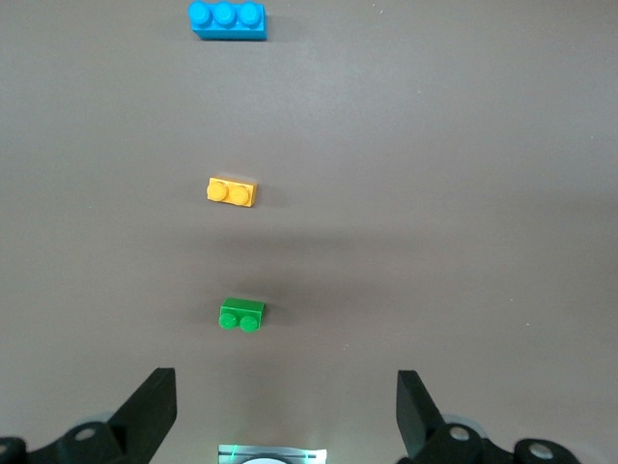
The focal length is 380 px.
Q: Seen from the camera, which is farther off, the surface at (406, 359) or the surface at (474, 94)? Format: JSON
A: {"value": "surface at (406, 359)"}
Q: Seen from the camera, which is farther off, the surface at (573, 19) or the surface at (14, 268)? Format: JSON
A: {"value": "surface at (14, 268)"}
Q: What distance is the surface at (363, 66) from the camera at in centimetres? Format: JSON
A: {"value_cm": 52.8}
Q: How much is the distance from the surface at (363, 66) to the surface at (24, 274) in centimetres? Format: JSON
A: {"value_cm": 62.1}
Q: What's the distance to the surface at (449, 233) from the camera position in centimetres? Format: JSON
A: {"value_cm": 58.5}
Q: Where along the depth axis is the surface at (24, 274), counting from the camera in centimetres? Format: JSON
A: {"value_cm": 60.0}
